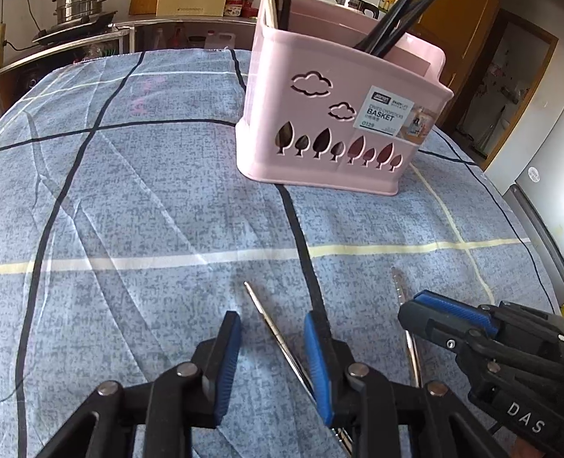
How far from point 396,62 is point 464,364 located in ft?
0.706

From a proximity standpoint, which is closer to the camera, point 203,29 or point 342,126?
point 342,126

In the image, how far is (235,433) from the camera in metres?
0.088

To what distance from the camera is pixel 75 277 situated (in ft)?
0.363

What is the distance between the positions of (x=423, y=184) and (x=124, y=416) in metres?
0.299

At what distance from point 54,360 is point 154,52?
1.652 ft

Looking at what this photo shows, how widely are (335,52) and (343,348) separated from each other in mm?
152

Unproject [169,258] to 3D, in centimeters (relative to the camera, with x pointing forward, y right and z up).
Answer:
(13.4, -6.0, -1.5)

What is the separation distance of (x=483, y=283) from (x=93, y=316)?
0.939 feet

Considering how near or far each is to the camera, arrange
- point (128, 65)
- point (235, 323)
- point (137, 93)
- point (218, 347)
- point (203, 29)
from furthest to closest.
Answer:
point (203, 29) → point (128, 65) → point (137, 93) → point (235, 323) → point (218, 347)

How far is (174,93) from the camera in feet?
0.839

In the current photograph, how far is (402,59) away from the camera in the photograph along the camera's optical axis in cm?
17.0

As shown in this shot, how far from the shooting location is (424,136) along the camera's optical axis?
18.4 centimetres

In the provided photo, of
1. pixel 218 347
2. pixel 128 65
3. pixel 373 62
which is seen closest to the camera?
pixel 218 347

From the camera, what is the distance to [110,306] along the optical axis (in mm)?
108

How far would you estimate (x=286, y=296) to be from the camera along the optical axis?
0.451 feet

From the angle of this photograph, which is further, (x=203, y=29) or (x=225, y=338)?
(x=203, y=29)

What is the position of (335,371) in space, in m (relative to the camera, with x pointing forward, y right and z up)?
(0.075, 0.017, -0.044)

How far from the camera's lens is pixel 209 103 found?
25.7 centimetres

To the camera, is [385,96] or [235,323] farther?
[385,96]

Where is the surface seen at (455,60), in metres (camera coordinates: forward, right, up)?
(1.141, 1.075, 1.071)

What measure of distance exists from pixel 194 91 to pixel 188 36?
1211 mm

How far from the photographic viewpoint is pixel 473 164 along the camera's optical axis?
356mm
